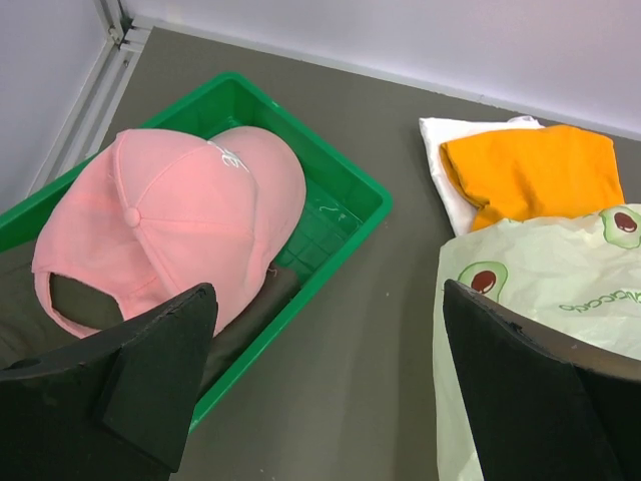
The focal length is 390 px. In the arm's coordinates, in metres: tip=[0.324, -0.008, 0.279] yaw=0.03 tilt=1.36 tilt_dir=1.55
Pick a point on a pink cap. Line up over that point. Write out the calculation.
Pink cap: at (171, 214)
Spot straight below the gripper: (277, 384)
Gap right in the image ≈ -0.095 m
Gap up in the image ≈ 0.102 m
Image right, in the arm's axes = (cos(yaw), sin(yaw)) = (cos(0.03), sin(0.03)) = (1.000, 0.030)
Image up, in the arm's axes = (-sin(yaw), cos(yaw)) = (-0.030, 1.000)
Move = gap right × image right + gap up × image up = -0.095 × (1.000, 0.030) + 0.102 × (-0.030, 1.000) = (-0.098, 0.099) m
New position = tip + move = (0.324, -0.008) + (-0.098, 0.099) = (0.226, 0.091) m
Distance to move = √((-0.098)² + 0.099²) = 0.139 m
Lined up before moving (within 0.02 m)? 0.139 ≥ 0.02, so no
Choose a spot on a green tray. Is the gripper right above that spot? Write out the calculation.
Green tray: at (341, 180)
Spot straight below the gripper: (277, 384)
Gap right in the image ≈ 0.054 m
Gap up in the image ≈ 0.210 m
Image right, in the arm's axes = (cos(yaw), sin(yaw)) = (cos(0.03), sin(0.03)) = (1.000, 0.030)
Image up, in the arm's axes = (-sin(yaw), cos(yaw)) = (-0.030, 1.000)
Move = gap right × image right + gap up × image up = 0.054 × (1.000, 0.030) + 0.210 × (-0.030, 1.000) = (0.048, 0.212) m
New position = tip + move = (0.324, -0.008) + (0.048, 0.212) = (0.372, 0.204) m
Distance to move = √(0.048² + 0.212²) = 0.217 m
Lined up (within 0.02 m)? 0.217 ≥ 0.02, so no
